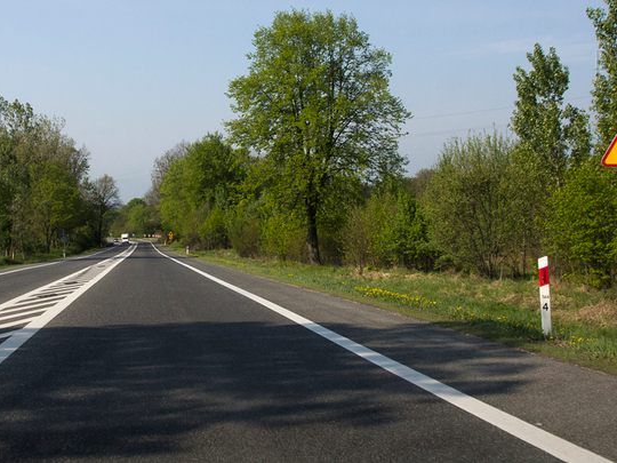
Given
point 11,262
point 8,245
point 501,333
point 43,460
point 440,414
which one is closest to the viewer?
point 43,460

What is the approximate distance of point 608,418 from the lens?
3.62 meters

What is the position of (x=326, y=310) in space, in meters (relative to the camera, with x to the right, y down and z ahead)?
(0.32, 1.44, 9.11)

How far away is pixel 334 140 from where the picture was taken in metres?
22.9

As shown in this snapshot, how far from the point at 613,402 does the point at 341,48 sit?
21.4m

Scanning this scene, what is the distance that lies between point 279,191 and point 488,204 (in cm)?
998

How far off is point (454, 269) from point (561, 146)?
7.94 m

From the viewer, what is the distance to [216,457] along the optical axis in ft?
9.50

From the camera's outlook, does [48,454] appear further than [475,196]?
No

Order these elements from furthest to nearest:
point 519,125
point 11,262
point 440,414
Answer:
point 11,262
point 519,125
point 440,414

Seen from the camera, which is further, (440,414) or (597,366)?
(597,366)

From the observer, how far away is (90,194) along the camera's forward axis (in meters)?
69.9

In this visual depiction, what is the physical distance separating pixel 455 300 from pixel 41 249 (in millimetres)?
55099

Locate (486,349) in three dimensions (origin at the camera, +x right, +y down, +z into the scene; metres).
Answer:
(2.06, 1.37, 5.92)

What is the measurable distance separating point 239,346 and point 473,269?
1304 centimetres

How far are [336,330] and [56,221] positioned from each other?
5650 centimetres

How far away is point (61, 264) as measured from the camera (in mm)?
27814

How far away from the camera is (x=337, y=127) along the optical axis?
74.3ft

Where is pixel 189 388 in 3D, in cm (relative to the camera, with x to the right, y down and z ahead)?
(-102, 134, 420)

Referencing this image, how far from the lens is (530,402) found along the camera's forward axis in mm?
3953

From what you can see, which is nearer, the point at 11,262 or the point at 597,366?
the point at 597,366

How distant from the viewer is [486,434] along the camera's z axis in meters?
3.29

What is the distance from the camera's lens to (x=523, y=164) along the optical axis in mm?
16785
